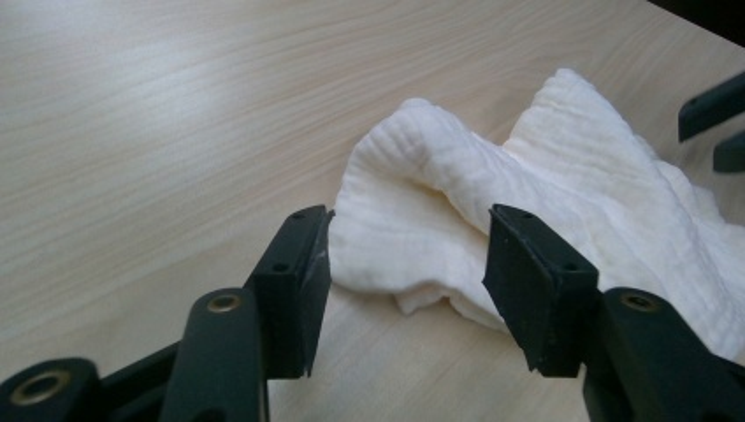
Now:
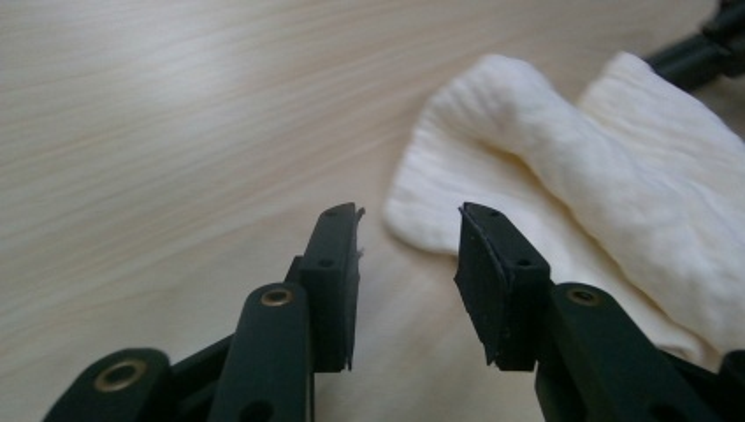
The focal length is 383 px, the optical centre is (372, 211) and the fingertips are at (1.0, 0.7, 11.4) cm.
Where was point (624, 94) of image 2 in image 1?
[549, 117]
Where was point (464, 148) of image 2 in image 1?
[393, 187]
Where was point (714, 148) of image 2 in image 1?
[621, 163]
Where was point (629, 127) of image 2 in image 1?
[554, 146]
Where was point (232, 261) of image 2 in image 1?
[172, 292]
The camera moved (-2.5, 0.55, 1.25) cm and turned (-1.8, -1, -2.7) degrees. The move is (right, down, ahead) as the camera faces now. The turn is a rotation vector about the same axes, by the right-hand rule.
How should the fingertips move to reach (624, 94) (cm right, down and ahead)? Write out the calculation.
In image 1: (549, 117)
Lens distortion: small
Corrected for the turn = (549, 117) rotated by (1.8, 1, 2.7) degrees = (563, 112)
Disparity in x = 563 - 624 = -61 px
Pixels from centre = 563 - 372 = 191 px
Depth = (focal length × move right - pixels from centre × move ahead) / disparity = (383 × (-2.5) - 191 × 1.25) / (-61) = (-957.5 - 238.75) / (-61) = -1196.25 / (-61) = 19.6 cm
Right of the camera ≈ 13.0 cm
Down from the camera ≈ -6.1 cm
Offset = (right, down, depth) - fingertips = (13.0, -6.1, 19.6) - (1.0, 0.7, 11.4) = (12.0, -6.8, 8.2) cm
Between the fingers? no
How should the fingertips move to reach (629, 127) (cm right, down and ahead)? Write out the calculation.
In image 1: (554, 146)
Lens distortion: small
Corrected for the turn = (554, 146) rotated by (1.8, 1, 2.7) degrees = (566, 142)
Disparity in x = 566 - 629 = -63 px
Pixels from centre = 566 - 372 = 194 px
Depth = (focal length × move right - pixels from centre × move ahead) / disparity = (383 × (-2.5) - 194 × 1.25) / (-63) = (-957.5 - 242.5) / (-63) = -1200 / (-63) = 19.0 cm
Right of the camera ≈ 12.9 cm
Down from the camera ≈ -4.2 cm
Offset = (right, down, depth) - fingertips = (12.9, -4.2, 19.0) - (1.0, 0.7, 11.4) = (11.9, -4.9, 7.6) cm
Between the fingers? no
